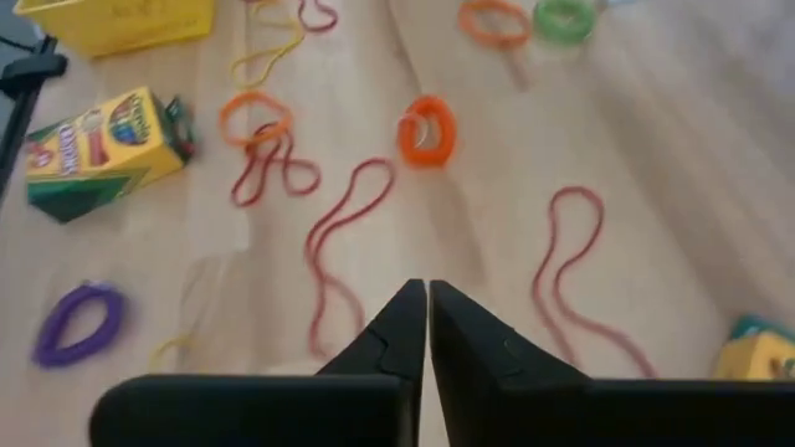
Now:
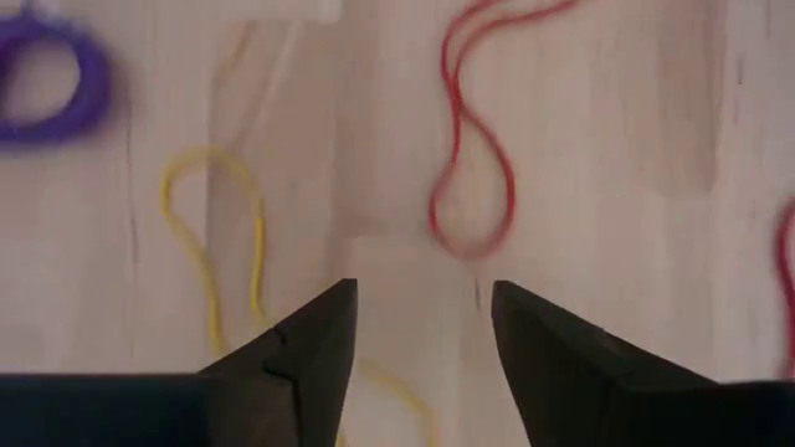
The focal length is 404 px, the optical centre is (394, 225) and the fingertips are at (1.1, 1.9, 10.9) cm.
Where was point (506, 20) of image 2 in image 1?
[339, 222]
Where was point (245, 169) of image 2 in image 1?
[199, 343]
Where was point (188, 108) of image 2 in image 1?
[166, 317]
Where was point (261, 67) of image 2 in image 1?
[208, 285]
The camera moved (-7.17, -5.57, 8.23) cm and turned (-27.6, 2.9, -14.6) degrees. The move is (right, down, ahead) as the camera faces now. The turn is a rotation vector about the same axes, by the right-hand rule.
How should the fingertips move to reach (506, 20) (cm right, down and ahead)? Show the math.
Same point in image 1: (339, 222)
Lens distortion: small
Without the rotation = (339, 222) rotated by (27.6, -2.9, 14.6) degrees = (339, -9)
Disparity in x = 339 - 506 = -167 px
Pixels from centre = 339 - 394 = -55 px
Depth = (focal length · move right - pixels from centre · move ahead) / disparity = (404 · (-7.17) - (-55) · 8.23) / (-167) = (-2896.68 - (-452.65)) / (-167) = -2444.03 / (-167) = 14.6 cm
Right of the camera = (x - centre x) · depth / focal length = (506 - 394) · 14.6 / 404 = 4.0 cm
Down from the camera = (y - centre y) · depth / focal length = (20 - 225) · 14.6 / 404 = -7.4 cm
Offset = (right, down, depth) - fingertips = (4.0, -7.4, 14.6) - (1.1, 1.9, 10.9) = (2.9, -9.3, 3.7) cm
Between the fingers? no
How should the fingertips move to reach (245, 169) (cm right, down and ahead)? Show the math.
Same point in image 1: (199, 343)
Lens distortion: small
Without the rotation = (199, 343) rotated by (27.6, -2.9, 14.6) degrees = (173, 89)
Disparity in y = 89 - 169 = -80 px
Pixels from centre = 89 - 225 = -136 px
Depth = (focal length · move down - pixels from centre · move ahead) / disparity = (404 · (-5.57) - (-136) · 8.23) / (-80) = (-2250.28 - (-1119.28)) / (-80) = -1131 / (-80) = 14.1 cm
Right of the camera = (x - centre x) · depth / focal length = (245 - 394) · 14.1 / 404 = -5.2 cm
Down from the camera = (y - centre y) · depth / focal length = (169 - 225) · 14.1 / 404 = -2.0 cm
Offset = (right, down, depth) - fingertips = (-5.2, -2.0, 14.1) - (1.1, 1.9, 10.9) = (-6.3, -3.9, 3.2) cm
Between the fingers? no
